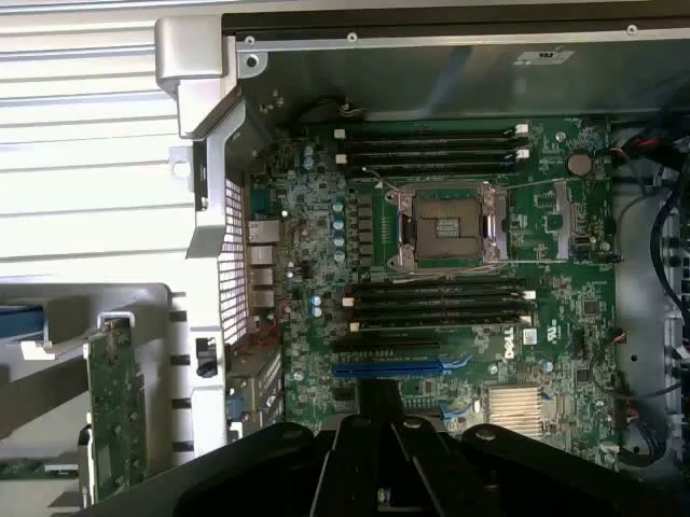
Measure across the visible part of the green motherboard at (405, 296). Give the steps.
Real span ≈ 29.6 cm
Edge pixels: (261, 300), (613, 291)
Span in the image = √((613 - 261)² + (300 - 291)²) = 352 px
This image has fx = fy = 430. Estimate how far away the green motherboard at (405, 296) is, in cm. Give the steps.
Distance from the camera = focal length · real span / span in the image = 430 · 29.6 / 352 = 36.2 cm
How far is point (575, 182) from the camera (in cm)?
35.4
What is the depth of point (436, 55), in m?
0.245
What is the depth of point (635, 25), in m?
0.207
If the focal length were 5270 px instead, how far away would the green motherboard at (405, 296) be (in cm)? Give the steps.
Distance from the camera = focal length · real span / span in the image = 5270 · 29.6 / 352 = 443.2 cm
